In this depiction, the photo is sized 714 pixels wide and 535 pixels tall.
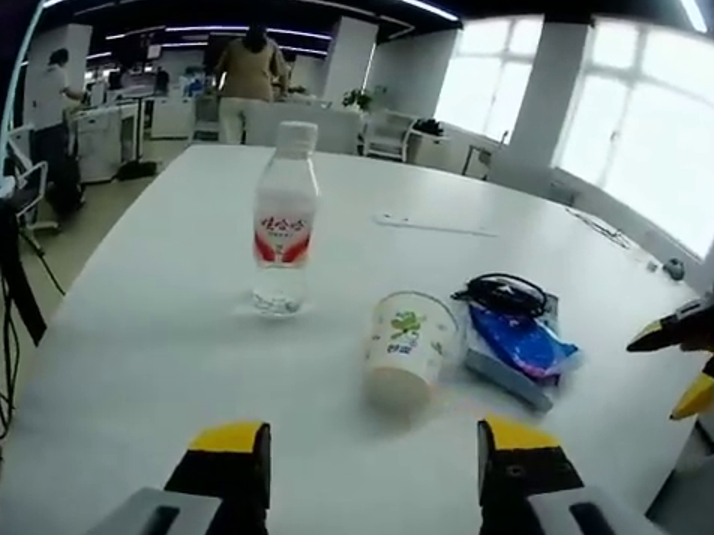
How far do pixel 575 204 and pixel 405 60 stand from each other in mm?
4391

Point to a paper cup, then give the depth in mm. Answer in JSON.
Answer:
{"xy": [410, 349], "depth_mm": 212}

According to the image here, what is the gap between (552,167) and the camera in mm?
2511

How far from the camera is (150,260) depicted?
0.33m

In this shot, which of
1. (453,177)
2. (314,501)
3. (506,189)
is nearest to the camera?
(314,501)

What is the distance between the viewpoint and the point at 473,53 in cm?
342.6

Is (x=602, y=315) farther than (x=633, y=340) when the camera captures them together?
Yes

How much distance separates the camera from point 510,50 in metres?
2.82

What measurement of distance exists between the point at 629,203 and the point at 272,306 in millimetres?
2792

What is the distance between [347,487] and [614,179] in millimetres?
2927

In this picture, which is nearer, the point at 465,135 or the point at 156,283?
the point at 156,283

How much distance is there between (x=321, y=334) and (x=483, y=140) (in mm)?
3769

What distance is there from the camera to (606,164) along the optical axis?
6.493ft

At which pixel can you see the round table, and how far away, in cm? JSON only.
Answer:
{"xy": [186, 379], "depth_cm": 20.8}

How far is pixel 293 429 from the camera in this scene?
0.641ft

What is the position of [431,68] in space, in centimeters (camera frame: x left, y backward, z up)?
(-114.4, -431.5, 326.8)

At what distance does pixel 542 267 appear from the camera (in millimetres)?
555

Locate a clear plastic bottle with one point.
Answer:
(285, 216)

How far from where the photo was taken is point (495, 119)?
3.23m

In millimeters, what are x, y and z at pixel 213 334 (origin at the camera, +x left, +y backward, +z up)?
(128, -256, -58)
